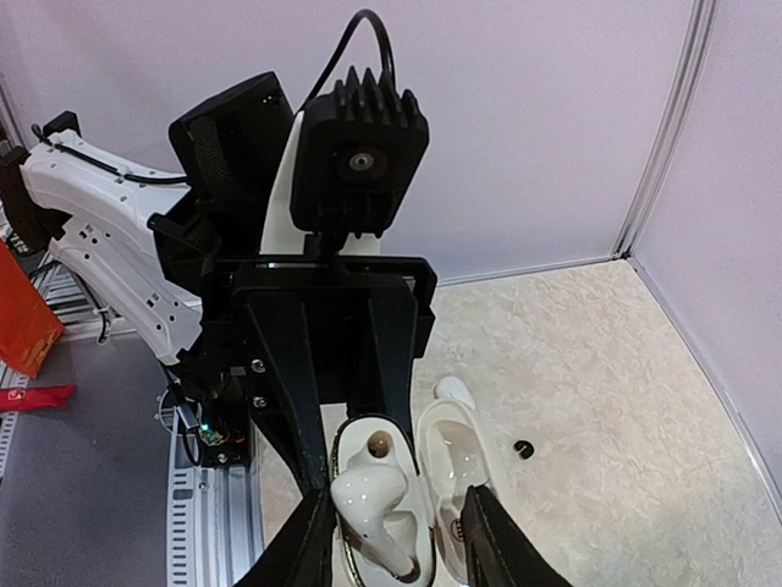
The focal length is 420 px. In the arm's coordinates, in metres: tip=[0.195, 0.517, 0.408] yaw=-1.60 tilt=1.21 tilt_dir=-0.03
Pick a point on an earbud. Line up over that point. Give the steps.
Earbud: pixel (370, 489)
Where the gripper would land: (397, 506)
Gap right in the picture ≈ -0.006 m
Gap up in the picture ≈ 0.003 m
Picture right, in the arm's axes = (cos(yaw), sin(yaw)) = (cos(-1.60), sin(-1.60)) = (-0.029, -1.000)
Picture up, in the arm's axes = (-sin(yaw), cos(yaw)) = (1.000, -0.029)
Move = gap right * picture right + gap up * picture up = -0.006 * (-0.029, -1.000) + 0.003 * (1.000, -0.029) = (0.003, 0.006) m
Target = tip + move = (0.195, 0.517) + (0.003, 0.006) = (0.198, 0.523) m
Length of the move = sqrt(0.003^2 + 0.006^2) = 0.007 m
Lined up before moving (within 0.02 m)? 0.007 < 0.02, so yes
